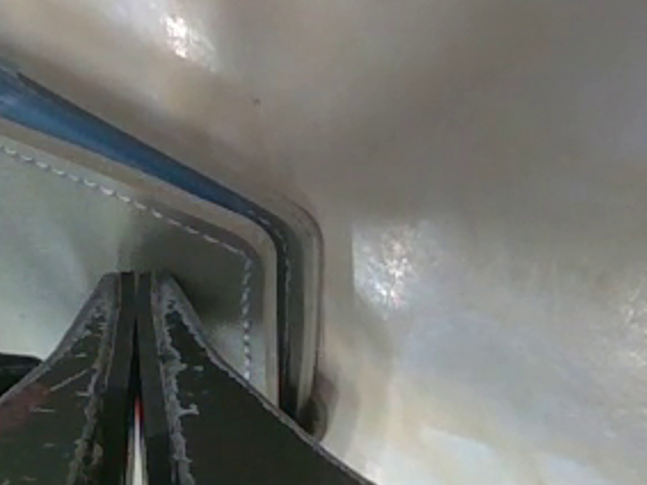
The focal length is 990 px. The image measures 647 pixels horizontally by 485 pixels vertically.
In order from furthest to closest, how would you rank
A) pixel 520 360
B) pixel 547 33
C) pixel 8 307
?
pixel 8 307, pixel 520 360, pixel 547 33

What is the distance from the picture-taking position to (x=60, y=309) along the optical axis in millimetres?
171

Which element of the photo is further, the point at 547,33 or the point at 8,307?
the point at 8,307

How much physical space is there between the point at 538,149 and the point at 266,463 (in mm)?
44

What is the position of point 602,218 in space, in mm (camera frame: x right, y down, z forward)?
(27, -3, 105)

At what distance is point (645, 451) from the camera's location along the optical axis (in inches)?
4.89

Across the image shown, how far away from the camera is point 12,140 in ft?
0.47

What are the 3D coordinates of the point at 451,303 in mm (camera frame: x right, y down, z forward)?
(15, 7, 128)

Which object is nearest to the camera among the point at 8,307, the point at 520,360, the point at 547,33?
the point at 547,33

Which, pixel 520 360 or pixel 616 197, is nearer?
pixel 616 197

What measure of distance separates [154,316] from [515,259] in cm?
4.3

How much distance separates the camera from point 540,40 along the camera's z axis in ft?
0.31

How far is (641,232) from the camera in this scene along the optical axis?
4.05 inches

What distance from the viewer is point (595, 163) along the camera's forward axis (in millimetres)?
100

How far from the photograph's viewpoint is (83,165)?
0.455 ft

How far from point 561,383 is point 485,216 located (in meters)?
0.03

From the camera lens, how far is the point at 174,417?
0.296ft

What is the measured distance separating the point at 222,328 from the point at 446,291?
3.3 cm

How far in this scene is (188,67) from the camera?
13.0cm

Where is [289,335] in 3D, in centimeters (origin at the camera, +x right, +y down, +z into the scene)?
(-0.6, 1.3, 14.5)

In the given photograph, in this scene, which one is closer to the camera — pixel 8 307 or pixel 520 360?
pixel 520 360
